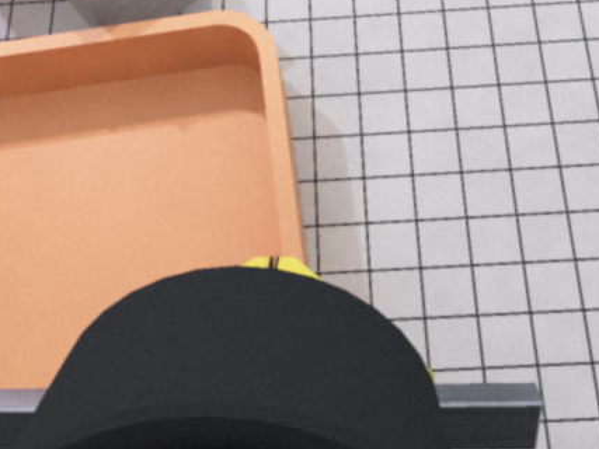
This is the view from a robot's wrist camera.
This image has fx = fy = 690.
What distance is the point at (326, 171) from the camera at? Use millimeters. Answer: 257 mm
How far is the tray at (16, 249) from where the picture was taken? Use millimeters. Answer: 255 mm
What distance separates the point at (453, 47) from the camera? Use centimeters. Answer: 27.1 cm
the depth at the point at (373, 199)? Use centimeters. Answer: 25.1 cm
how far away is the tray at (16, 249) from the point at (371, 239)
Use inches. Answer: 5.0 in
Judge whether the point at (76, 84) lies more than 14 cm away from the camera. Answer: Yes
